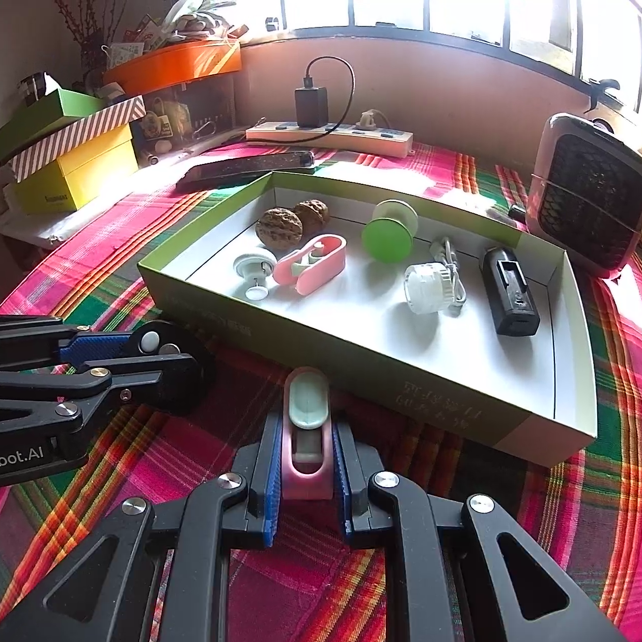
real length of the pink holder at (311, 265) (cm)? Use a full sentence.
Taking its longest dimension, the pink holder at (311, 265) measures about 4.7cm.
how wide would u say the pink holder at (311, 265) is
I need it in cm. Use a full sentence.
The true width of the pink holder at (311, 265) is 2.6cm.
